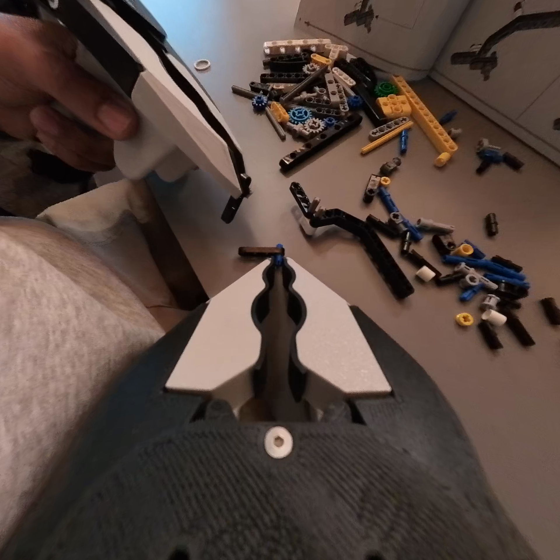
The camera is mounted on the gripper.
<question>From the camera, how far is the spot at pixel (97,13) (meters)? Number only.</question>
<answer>0.097</answer>
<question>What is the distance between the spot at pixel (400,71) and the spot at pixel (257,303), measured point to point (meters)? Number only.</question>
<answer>0.264</answer>
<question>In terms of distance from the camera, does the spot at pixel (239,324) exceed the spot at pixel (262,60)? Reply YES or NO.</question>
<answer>NO</answer>
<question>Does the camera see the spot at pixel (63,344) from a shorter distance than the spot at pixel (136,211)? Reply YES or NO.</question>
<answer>YES</answer>
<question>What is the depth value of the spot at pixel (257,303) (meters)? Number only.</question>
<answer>0.097</answer>
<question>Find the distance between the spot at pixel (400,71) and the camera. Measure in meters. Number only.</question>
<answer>0.217</answer>
